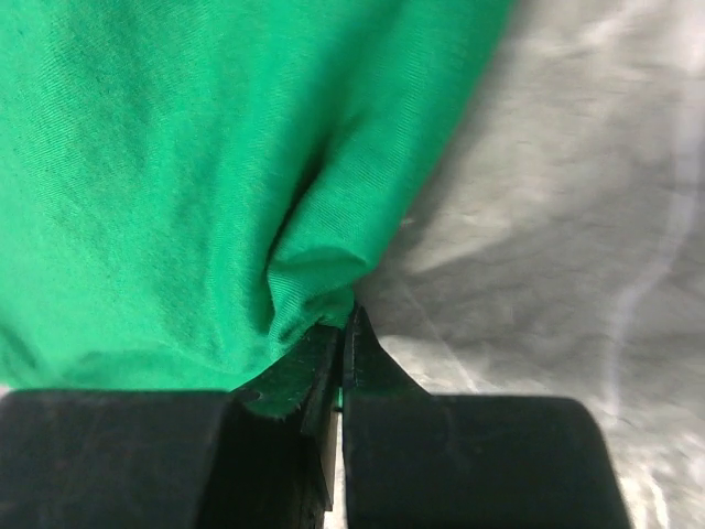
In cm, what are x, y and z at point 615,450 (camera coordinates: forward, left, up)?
(12.5, -7.4, -5.5)

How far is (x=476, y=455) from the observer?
0.101 feet

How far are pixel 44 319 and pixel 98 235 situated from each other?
0.09 metres

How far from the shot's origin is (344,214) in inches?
4.50

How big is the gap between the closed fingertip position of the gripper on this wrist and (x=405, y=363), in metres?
0.03

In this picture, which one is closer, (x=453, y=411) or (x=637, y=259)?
(x=453, y=411)

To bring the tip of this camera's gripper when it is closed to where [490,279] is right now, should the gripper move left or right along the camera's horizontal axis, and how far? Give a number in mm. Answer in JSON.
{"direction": "right", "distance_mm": 41}

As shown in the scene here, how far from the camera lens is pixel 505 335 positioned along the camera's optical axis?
0.12 metres

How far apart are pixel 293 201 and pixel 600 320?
8.6 cm

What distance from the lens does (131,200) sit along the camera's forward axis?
0.479ft

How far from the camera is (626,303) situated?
0.10 m

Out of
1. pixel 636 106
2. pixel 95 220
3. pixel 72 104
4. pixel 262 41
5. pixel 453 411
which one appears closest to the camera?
pixel 453 411

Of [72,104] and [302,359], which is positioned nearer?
[302,359]

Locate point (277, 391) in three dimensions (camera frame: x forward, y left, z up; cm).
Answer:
(7.7, 1.5, -2.3)

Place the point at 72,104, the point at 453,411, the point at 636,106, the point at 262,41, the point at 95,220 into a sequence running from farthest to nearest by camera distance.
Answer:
1. the point at 95,220
2. the point at 72,104
3. the point at 262,41
4. the point at 636,106
5. the point at 453,411

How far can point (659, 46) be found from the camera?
0.08 meters

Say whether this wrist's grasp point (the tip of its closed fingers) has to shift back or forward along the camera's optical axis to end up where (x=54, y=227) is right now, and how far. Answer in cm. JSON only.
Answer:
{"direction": "forward", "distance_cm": 2.0}

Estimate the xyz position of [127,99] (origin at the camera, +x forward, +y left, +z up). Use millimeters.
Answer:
(127, 69, 48)

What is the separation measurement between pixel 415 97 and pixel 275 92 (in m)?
0.04

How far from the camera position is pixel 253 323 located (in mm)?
143

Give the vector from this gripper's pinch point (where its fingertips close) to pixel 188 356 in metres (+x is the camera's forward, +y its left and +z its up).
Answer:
(0.028, 0.066, -0.020)

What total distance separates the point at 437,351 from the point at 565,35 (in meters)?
0.09

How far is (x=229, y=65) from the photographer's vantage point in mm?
112

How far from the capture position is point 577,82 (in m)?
0.09

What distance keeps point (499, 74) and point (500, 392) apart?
0.09 m

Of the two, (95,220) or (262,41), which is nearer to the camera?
(262,41)
